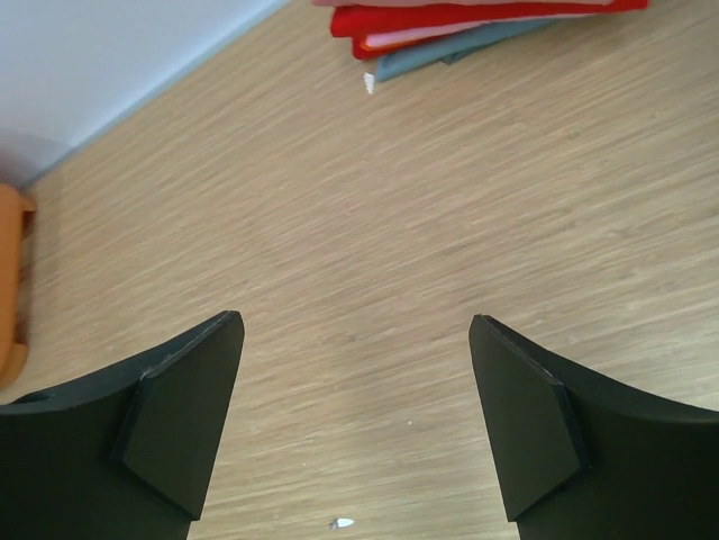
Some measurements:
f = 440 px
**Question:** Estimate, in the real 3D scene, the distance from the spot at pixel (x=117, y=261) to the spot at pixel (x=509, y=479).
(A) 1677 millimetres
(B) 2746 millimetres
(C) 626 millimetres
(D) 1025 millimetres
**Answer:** C

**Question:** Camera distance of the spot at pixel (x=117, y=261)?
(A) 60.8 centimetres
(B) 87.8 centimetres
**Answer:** A

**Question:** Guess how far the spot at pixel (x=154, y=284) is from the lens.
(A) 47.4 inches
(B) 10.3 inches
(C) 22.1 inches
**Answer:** C

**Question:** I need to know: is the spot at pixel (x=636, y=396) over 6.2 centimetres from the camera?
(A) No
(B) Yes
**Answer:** B

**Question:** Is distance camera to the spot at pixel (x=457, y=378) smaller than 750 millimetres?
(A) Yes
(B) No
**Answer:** A

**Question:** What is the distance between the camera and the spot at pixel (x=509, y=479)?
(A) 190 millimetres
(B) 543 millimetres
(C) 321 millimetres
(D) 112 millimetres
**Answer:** D

